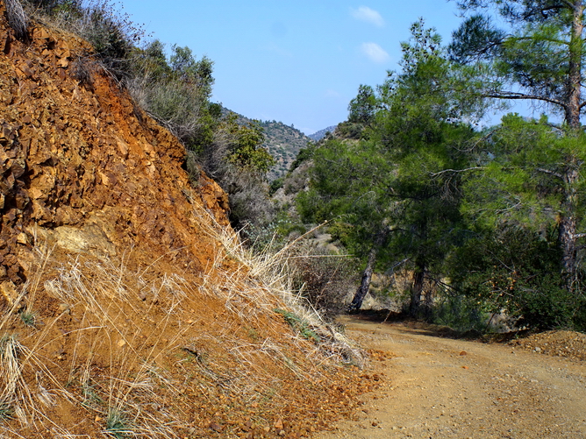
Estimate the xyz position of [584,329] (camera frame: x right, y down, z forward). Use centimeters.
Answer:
(472, 179, 1136)

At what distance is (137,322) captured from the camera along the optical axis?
5.36 meters

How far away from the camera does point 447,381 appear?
743 centimetres

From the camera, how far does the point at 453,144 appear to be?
13.4 meters

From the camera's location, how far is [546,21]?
41.7ft

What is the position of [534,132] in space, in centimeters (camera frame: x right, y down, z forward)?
(407, -152, 1150)

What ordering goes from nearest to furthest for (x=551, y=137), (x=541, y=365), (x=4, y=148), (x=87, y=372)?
(x=87, y=372) < (x=4, y=148) < (x=541, y=365) < (x=551, y=137)

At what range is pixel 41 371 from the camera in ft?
13.9

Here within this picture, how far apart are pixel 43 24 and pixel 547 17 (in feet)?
31.8

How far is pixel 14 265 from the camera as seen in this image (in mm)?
4860

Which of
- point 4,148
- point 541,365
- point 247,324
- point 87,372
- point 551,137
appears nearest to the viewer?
point 87,372

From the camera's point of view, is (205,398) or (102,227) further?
(102,227)

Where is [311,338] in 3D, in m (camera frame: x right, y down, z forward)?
(0.17, 1.28, 7.09)

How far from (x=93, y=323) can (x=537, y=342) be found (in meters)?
8.08

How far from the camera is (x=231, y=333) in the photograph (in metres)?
6.12

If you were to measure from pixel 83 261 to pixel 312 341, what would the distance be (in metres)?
2.71

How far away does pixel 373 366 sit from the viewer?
7637mm

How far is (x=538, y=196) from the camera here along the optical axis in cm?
1144

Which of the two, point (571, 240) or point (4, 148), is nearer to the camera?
point (4, 148)

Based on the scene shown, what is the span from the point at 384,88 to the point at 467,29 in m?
4.79

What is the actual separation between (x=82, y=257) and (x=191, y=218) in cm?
216

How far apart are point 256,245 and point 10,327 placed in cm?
648

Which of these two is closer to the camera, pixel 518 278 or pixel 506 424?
pixel 506 424
